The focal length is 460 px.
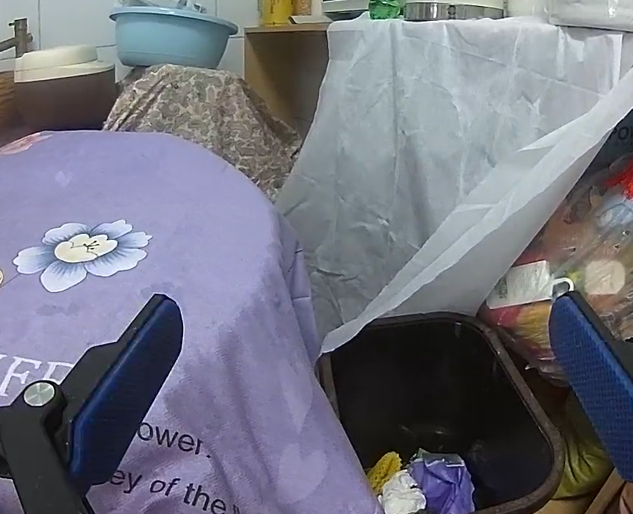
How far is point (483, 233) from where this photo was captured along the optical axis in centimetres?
42.8

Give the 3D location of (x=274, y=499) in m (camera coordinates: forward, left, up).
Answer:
(0.256, 0.029, -0.151)

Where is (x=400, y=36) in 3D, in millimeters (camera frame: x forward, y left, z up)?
(672, -134, 354)

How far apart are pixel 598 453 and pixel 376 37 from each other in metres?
0.809

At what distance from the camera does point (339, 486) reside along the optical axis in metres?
0.281

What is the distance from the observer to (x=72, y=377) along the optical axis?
0.271 feet

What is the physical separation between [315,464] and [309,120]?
4.389ft

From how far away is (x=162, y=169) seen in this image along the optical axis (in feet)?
1.887

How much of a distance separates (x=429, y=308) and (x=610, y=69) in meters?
0.350

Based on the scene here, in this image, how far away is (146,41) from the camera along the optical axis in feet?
3.149

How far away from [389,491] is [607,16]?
63.5cm

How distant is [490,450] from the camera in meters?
0.516

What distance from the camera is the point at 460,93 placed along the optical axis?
566mm

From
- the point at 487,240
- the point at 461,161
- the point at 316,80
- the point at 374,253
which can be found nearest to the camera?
the point at 487,240

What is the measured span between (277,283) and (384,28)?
549mm

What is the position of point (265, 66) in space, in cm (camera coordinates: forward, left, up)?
(144.4, 18.1, 62.9)

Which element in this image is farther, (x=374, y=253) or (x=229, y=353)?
(x=374, y=253)

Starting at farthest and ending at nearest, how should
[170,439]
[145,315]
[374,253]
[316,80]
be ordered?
[316,80]
[374,253]
[170,439]
[145,315]

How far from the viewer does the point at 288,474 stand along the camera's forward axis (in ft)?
0.895

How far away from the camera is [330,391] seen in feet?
1.529

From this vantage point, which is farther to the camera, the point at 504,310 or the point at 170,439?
the point at 504,310

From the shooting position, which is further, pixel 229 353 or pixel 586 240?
pixel 586 240

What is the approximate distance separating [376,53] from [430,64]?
0.149 meters
